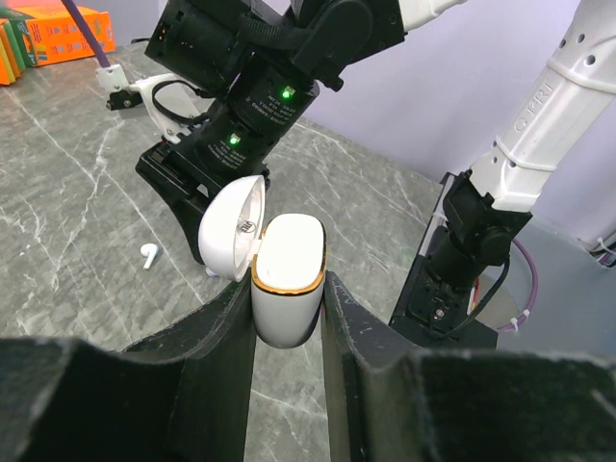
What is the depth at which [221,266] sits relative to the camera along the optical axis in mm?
110

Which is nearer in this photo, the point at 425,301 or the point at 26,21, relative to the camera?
the point at 425,301

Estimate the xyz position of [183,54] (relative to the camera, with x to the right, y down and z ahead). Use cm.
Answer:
(-8.2, -11.9, 24.8)

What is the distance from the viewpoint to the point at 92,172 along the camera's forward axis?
0.486 meters

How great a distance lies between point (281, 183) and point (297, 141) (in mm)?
139

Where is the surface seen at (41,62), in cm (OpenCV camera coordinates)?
(-45.0, -29.1, 63.3)

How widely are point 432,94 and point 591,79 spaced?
393 mm

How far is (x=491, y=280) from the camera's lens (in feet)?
1.735

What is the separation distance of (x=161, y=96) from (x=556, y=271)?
24.13 inches

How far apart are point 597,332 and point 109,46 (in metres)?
0.950

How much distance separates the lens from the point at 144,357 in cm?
6.5

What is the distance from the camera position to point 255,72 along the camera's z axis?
10.66 inches

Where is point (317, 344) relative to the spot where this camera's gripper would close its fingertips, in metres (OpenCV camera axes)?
(0.017, 0.097, 0.243)

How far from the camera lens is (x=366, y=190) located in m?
0.621

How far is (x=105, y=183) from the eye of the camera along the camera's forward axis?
479mm

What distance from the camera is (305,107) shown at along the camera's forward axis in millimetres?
291

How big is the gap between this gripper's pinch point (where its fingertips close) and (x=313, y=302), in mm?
37

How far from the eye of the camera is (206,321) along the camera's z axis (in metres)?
0.091

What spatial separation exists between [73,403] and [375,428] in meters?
0.041

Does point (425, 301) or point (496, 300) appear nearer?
point (425, 301)

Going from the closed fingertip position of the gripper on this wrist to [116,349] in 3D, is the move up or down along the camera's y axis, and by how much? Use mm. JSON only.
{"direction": "down", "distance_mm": 86}

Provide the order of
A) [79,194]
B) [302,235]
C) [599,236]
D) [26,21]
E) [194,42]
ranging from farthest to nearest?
[599,236]
[26,21]
[79,194]
[194,42]
[302,235]

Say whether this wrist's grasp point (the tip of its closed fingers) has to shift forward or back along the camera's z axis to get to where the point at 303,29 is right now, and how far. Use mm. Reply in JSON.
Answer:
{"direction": "forward", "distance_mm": 88}

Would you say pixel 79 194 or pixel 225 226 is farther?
pixel 79 194

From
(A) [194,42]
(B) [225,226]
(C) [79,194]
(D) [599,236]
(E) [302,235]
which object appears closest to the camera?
(B) [225,226]

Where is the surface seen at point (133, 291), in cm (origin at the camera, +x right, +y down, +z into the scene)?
(-17.6, 5.9, 38.1)

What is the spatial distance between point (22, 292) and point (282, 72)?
1.026 feet
